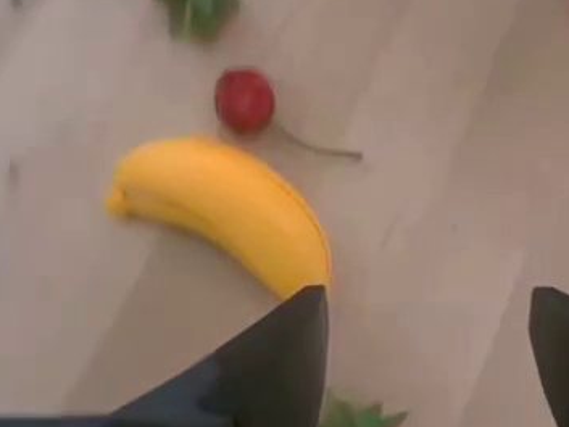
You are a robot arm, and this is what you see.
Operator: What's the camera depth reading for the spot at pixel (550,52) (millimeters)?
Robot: 228 millimetres.
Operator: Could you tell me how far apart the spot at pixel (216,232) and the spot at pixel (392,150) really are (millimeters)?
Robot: 83 millimetres.
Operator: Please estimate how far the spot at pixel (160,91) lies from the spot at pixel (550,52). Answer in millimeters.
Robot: 175 millimetres.
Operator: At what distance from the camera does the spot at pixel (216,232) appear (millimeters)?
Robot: 192 millimetres.
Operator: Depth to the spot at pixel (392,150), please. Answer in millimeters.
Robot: 220 millimetres.
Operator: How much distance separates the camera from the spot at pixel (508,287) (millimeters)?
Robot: 207 millimetres.
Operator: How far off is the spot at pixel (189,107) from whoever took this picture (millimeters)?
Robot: 225 millimetres.
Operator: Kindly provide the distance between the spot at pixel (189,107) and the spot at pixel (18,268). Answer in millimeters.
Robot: 90 millimetres.
